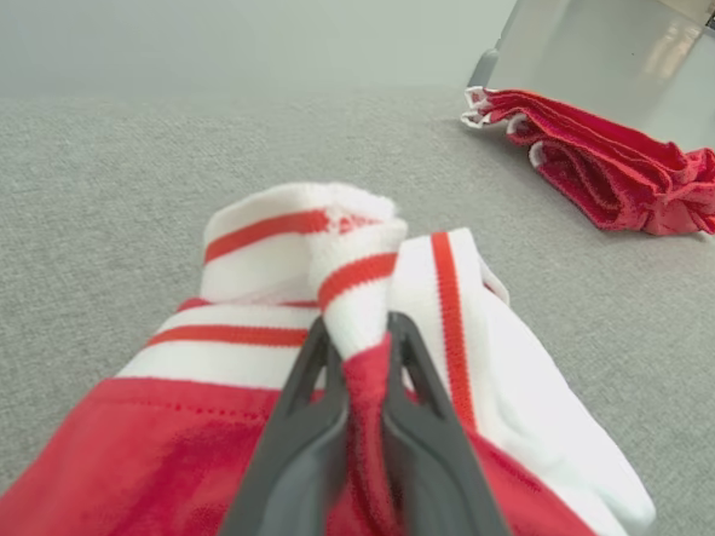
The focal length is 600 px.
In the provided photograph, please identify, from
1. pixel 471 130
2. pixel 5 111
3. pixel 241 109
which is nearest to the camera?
pixel 5 111

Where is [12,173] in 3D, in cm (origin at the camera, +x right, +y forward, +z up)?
(-14.2, 24.0, 3.9)

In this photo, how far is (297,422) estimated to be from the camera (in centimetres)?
7.8

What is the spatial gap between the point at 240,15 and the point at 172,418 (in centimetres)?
69.2

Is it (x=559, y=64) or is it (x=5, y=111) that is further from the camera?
(x=559, y=64)

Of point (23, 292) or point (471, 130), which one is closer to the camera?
point (23, 292)

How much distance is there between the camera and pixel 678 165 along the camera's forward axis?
35.9 cm

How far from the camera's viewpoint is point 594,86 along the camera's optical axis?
2.326 metres

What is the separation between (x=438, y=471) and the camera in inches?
2.84

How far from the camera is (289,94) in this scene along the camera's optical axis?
39.3 cm

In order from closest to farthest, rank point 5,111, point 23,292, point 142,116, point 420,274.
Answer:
point 420,274 < point 23,292 < point 5,111 < point 142,116

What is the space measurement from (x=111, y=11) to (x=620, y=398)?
23.46 inches

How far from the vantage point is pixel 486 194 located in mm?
359

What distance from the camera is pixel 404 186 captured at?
33.0 cm

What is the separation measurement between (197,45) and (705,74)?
2.951 meters

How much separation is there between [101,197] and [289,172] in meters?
0.095

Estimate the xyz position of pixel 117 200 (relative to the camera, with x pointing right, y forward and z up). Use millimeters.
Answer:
(-100, 245, 28)

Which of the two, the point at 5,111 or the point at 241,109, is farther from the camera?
the point at 241,109

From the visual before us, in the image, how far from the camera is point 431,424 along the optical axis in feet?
0.259

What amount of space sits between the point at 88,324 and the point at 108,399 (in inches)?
3.98

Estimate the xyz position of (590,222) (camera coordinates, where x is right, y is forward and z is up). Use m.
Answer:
(0.150, 0.382, 0.029)

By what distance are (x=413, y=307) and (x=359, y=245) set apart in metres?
0.015

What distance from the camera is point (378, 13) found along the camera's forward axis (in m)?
0.831
